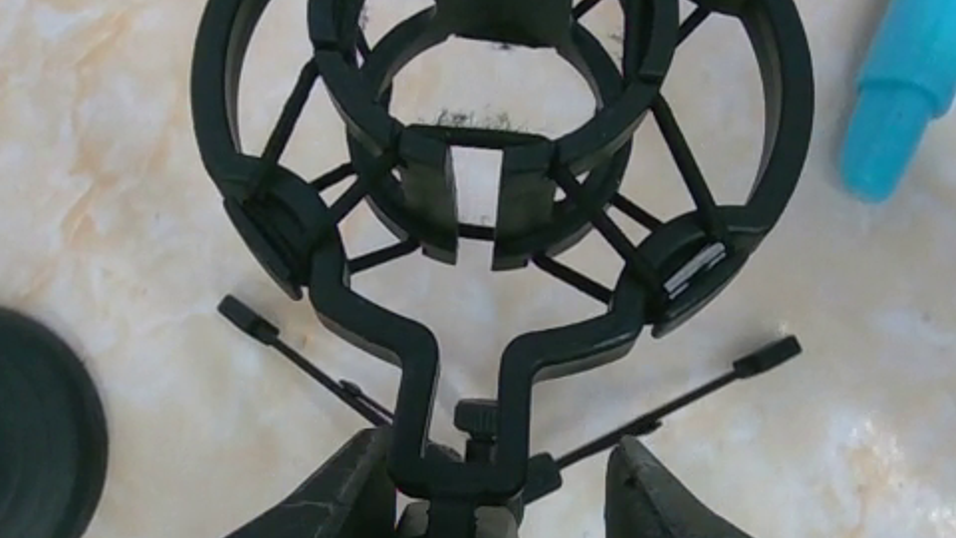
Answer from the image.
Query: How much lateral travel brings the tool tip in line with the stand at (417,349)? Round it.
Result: 0.01 meters left
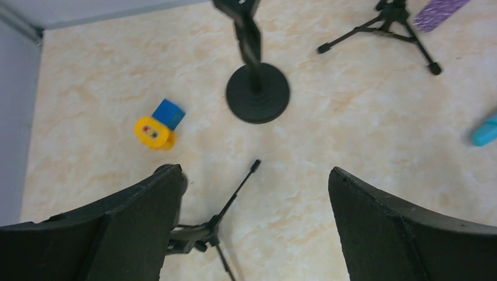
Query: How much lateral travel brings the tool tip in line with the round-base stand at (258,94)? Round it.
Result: 0.01 meters right
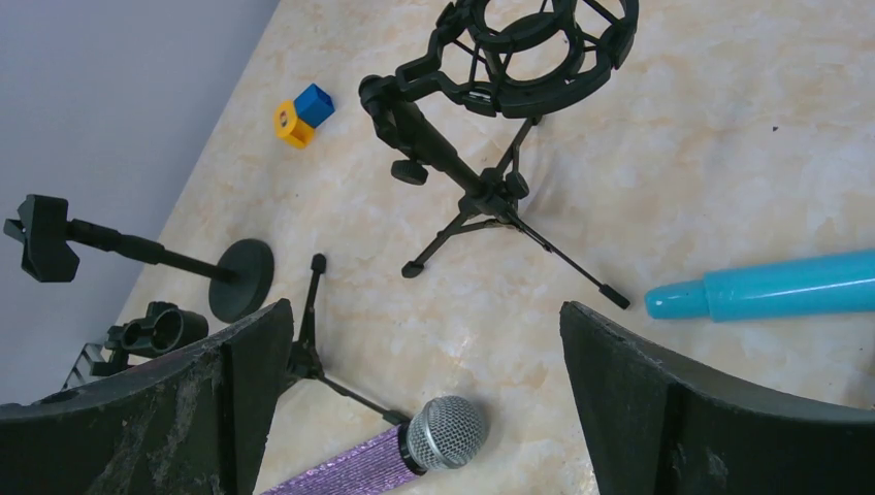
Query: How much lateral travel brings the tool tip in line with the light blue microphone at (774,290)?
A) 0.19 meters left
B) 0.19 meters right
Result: B) 0.19 meters right
